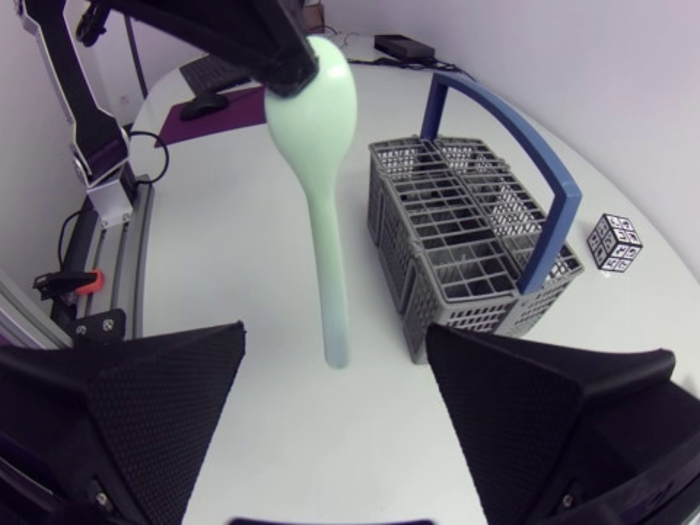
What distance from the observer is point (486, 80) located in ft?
2.707

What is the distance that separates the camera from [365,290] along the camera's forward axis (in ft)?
1.220

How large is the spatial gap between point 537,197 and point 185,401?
57.2cm

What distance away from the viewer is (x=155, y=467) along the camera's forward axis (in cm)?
5.3

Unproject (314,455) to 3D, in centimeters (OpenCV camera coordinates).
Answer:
(-3.0, 17.1, 25.6)

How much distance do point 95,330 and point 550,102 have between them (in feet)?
3.186

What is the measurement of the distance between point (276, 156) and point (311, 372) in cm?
38.9

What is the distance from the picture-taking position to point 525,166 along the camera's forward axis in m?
0.551

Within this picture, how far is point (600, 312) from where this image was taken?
345 millimetres

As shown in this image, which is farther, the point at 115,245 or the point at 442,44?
the point at 442,44

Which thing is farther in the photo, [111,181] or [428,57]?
[428,57]

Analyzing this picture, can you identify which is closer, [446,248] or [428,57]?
[446,248]

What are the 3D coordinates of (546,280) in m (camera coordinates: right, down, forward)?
(0.155, 0.016, 0.229)

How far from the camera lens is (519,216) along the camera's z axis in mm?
284

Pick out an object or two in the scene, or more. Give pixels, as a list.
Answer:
- spoon (321, 191)

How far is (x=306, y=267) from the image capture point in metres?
0.392

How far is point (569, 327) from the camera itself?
1.100 ft

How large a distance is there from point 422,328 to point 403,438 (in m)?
0.103
